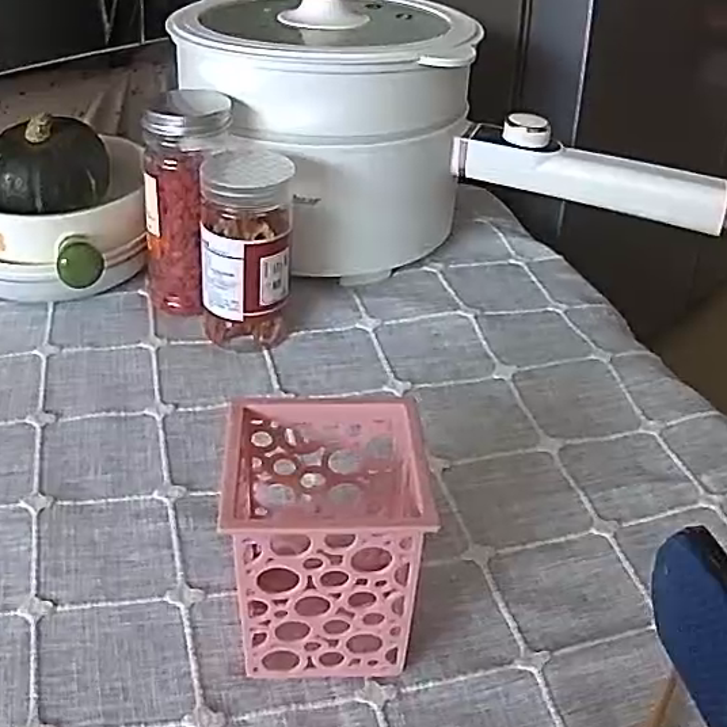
Input: To hold on to the squash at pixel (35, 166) for as long as possible while panning, which way should the camera go, left or right?
Options: right | left
Output: left
Input: Is the pixel column number of the squash higher than that of the image's centre column?
Options: yes | no
Output: no
